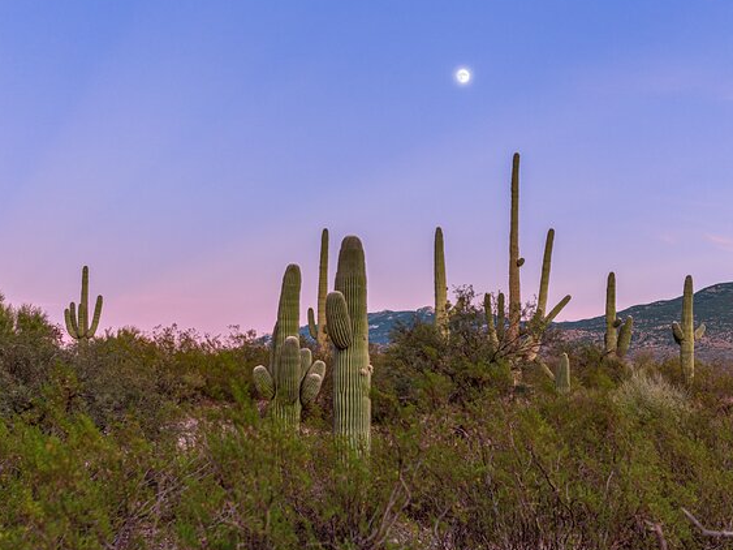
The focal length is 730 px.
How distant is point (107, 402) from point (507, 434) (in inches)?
356

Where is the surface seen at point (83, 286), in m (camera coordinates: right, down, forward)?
(-10.26, 0.40, 26.42)

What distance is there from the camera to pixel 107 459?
476 cm

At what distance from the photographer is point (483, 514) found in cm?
505

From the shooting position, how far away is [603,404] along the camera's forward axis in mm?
9537

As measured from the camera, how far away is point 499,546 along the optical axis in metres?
4.97

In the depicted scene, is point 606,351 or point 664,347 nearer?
point 606,351

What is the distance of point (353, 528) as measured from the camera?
4.43m

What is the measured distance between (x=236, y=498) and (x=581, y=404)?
6.32 metres

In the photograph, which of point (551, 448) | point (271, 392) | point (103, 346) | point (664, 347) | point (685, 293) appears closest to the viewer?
point (551, 448)

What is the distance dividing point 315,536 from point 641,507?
7.56 ft

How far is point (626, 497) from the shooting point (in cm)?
504

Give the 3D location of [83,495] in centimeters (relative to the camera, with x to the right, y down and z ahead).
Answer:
(-167, 131, 433)

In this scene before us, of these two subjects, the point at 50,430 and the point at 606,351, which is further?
the point at 606,351

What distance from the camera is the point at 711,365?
25578mm

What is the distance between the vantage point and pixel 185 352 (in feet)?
73.1

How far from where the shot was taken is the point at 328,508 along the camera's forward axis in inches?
174

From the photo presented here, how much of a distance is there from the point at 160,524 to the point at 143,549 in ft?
2.69

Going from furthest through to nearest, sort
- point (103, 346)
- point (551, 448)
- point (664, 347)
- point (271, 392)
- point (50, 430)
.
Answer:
point (664, 347) → point (103, 346) → point (271, 392) → point (50, 430) → point (551, 448)

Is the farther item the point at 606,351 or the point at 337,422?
the point at 606,351

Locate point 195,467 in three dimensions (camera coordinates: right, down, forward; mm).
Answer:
(-1257, 1415, 5384)

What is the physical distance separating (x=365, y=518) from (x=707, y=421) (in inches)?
220

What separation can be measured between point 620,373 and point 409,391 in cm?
1038
